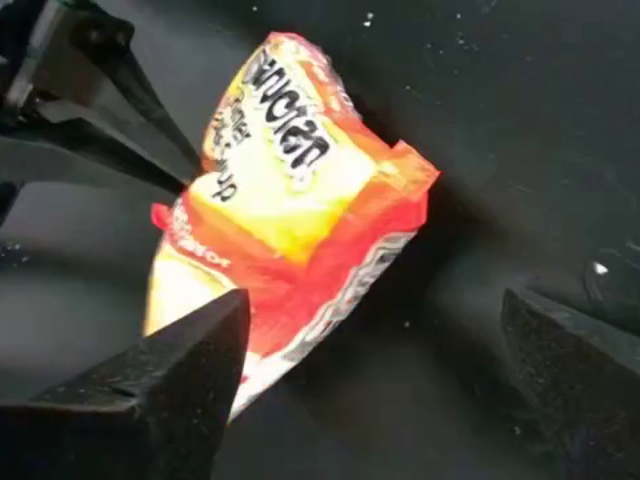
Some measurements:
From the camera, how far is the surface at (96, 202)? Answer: Roughly 28.7 cm from the viewpoint.
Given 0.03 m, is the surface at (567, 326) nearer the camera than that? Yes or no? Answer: no
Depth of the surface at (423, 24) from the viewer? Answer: About 15.1 cm.
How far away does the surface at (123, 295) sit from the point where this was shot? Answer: It's about 24.4 cm away.
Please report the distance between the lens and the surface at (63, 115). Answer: About 17.8 cm from the camera.
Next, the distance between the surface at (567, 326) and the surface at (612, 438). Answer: 2.0 cm
